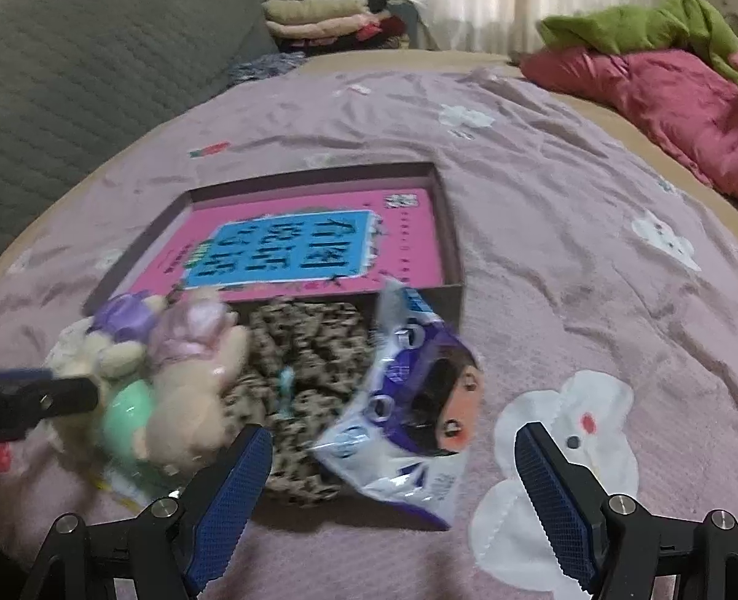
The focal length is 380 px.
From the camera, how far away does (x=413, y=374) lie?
16.7 centimetres

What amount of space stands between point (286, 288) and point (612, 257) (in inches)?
11.10

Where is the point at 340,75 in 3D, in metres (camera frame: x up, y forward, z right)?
(0.615, 0.910, -0.088)

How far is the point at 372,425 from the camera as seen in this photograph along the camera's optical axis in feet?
0.500

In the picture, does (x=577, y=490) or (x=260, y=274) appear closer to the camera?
(x=577, y=490)

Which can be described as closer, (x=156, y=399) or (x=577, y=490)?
(x=577, y=490)

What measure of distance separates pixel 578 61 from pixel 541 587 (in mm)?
1092

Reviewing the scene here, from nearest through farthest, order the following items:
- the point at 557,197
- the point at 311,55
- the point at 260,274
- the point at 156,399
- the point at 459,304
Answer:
the point at 156,399, the point at 459,304, the point at 260,274, the point at 557,197, the point at 311,55

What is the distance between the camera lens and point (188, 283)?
0.314m

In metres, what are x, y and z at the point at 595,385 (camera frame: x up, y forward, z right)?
(-0.050, 0.195, 0.136)

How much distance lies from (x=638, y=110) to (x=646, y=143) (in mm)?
149

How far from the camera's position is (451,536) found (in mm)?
149

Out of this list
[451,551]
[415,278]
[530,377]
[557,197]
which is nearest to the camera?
[451,551]

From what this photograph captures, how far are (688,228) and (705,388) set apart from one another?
246mm

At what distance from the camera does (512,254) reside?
298mm

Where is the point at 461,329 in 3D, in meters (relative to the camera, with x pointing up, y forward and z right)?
(-0.019, 0.240, 0.060)

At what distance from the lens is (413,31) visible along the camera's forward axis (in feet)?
7.035

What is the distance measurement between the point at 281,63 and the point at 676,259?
1.517m

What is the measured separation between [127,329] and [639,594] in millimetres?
253

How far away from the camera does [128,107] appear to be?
0.764 metres

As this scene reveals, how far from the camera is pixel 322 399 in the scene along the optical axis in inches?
6.60

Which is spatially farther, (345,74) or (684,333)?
(345,74)

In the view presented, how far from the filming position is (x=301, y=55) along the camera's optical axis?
4.641ft
